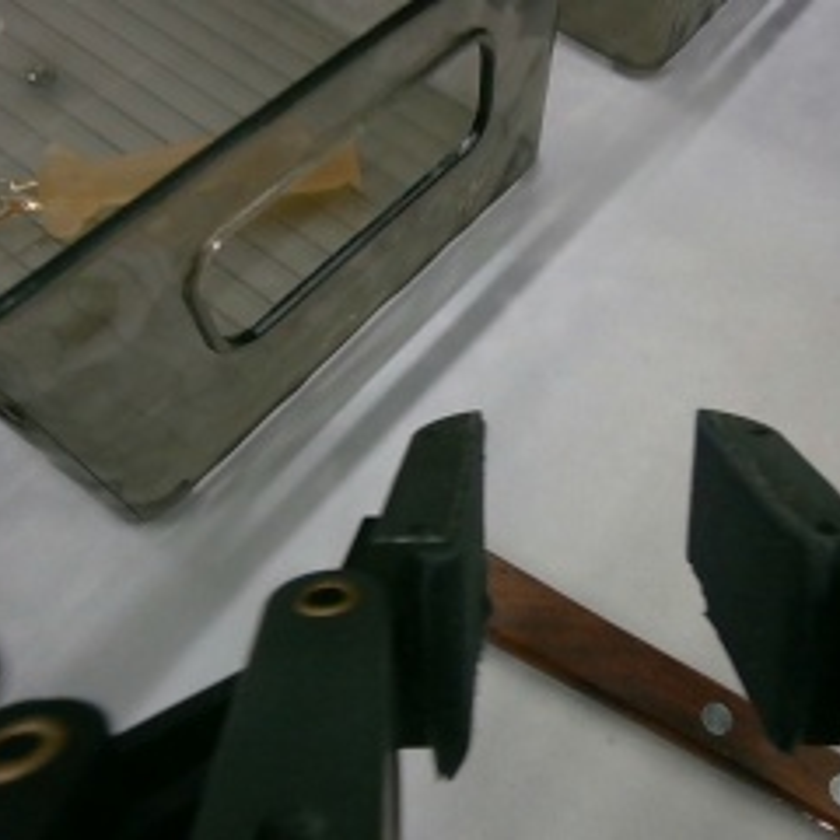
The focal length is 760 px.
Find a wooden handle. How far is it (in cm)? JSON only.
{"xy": [547, 628], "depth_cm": 15.0}
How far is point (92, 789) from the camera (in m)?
0.056
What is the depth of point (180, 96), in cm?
21.9
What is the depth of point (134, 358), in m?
0.126
